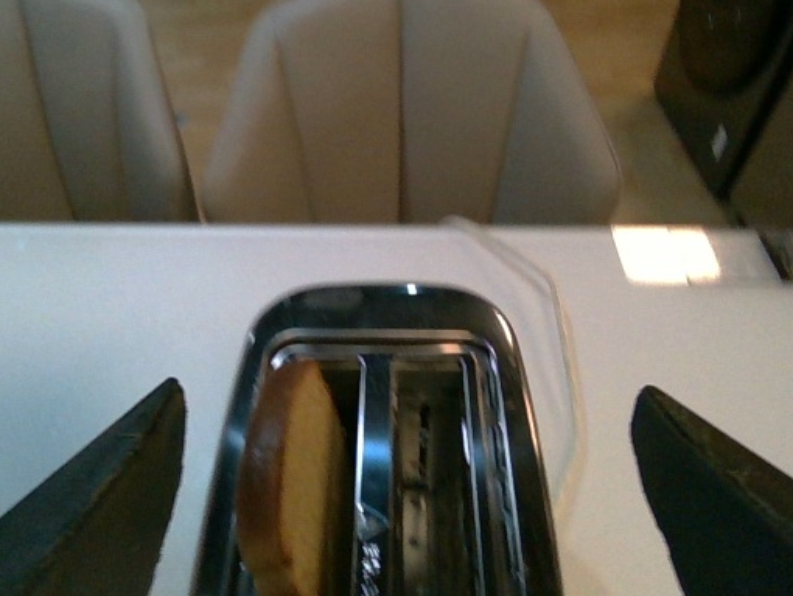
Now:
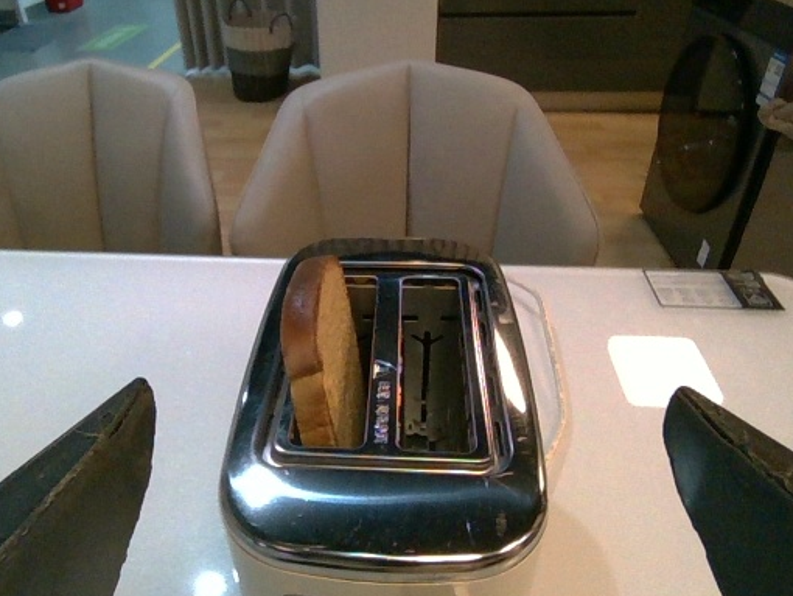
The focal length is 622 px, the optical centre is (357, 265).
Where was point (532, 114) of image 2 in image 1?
[546, 34]
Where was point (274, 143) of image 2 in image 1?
[243, 82]
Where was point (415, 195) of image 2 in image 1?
[410, 133]
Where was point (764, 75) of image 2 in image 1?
out of view
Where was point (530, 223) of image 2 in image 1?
[541, 166]
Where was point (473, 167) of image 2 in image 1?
[476, 100]
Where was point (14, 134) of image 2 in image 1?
out of view
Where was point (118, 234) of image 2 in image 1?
[80, 181]
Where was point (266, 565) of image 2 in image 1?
out of view
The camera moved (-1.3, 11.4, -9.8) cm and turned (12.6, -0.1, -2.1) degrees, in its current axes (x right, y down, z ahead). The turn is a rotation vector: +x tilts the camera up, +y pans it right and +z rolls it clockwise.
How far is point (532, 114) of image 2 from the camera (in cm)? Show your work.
In image 1: (546, 34)
Lens distortion: small
Without the rotation = (546, 34) rotated by (-12.6, 0.1, 2.1) degrees = (543, 187)
Shift in y = 187 − 114 = 73 px
Pixels from centre = 187 − 265 = -78 px
Depth = (focal length × move down − pixels from centre × move ahead) ÷ shift = (622 × 11.4 − (-78) × (-9.8)) ÷ 73 = (7090.8 − 764.4) ÷ 73 = 6326.4 ÷ 73 = 86.7 cm
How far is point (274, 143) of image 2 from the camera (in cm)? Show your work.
In image 1: (243, 82)
Lens distortion: small
Without the rotation = (243, 82) rotated by (-12.6, 0.1, 2.1) degrees = (253, 220)
Shift in y = 220 − 143 = 77 px
Pixels from centre = 220 − 265 = -45 px
Depth = (focal length × move down − pixels from centre × move ahead) ÷ shift = (622 × 11.4 − (-45) × (-9.8)) ÷ 77 = (7090.8 − 441) ÷ 77 = 6649.8 ÷ 77 = 86.4 cm
